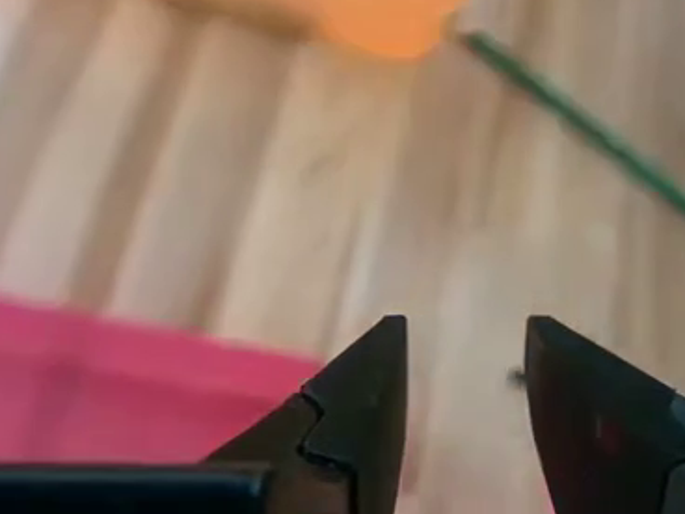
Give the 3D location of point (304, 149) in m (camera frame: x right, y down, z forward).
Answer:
(-0.017, -0.049, 0.282)

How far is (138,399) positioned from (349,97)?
0.161 meters

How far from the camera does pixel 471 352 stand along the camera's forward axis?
0.259 meters

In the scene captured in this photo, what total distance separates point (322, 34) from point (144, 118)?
94 millimetres

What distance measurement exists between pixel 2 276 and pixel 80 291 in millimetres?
30

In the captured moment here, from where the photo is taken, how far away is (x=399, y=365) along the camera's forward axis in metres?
0.087

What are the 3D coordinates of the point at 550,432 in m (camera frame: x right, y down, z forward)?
(0.031, 0.026, 0.088)

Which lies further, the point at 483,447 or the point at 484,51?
the point at 484,51

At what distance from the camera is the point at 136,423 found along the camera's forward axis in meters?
0.242

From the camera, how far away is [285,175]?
277 mm

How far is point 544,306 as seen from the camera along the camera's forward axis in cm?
26.6

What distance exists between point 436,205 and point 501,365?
0.257 ft

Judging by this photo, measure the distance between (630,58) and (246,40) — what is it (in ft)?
0.669

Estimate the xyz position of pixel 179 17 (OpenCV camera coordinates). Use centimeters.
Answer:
(-7.7, -11.5, 29.7)

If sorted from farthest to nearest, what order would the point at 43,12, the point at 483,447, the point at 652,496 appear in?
the point at 43,12 > the point at 483,447 > the point at 652,496

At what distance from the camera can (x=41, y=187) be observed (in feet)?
0.878

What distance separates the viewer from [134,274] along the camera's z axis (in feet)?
0.851

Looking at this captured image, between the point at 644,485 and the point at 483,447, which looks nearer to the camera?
the point at 644,485

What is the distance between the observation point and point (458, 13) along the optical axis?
31.1 centimetres

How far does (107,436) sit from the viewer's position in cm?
24.0

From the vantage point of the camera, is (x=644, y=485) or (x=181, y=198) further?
(x=181, y=198)

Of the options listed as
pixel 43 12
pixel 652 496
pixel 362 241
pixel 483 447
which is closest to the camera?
pixel 652 496

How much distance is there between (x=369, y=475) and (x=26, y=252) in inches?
9.23
